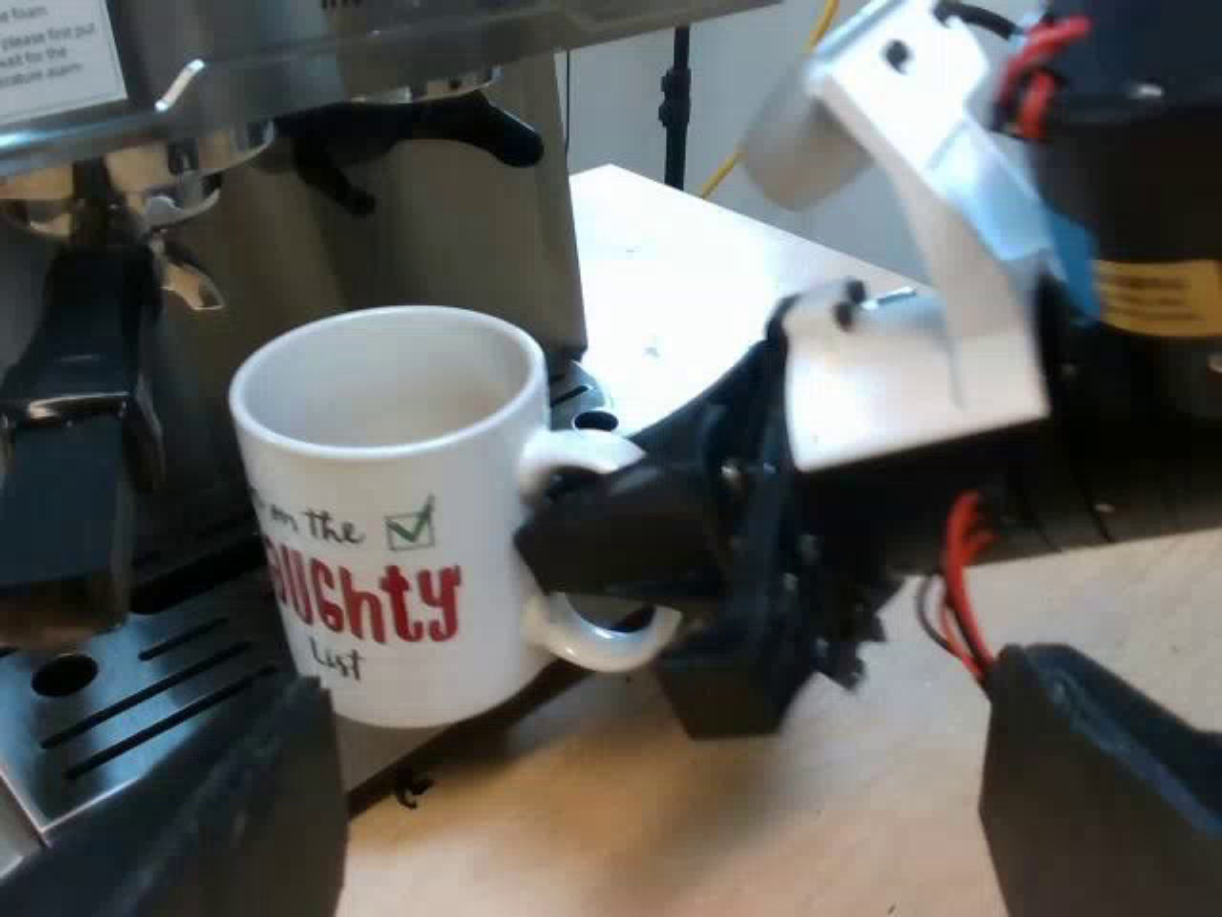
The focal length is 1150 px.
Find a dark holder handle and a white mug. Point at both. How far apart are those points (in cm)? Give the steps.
Dark holder handle: pixel (77, 421), depth ≈ 21.8 cm
White mug: pixel (392, 507), depth ≈ 28.0 cm
Gap in the image plane ≈ 4.9 cm
Depth gap = 28.0 − 21.8 = 6.2 cm
Distance = √(gap in the image plane² + depth gap²) = √(4.9² + 6.2²) = 7.9 cm
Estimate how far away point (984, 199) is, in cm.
21.2
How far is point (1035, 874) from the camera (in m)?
0.109
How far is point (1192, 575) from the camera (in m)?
0.503
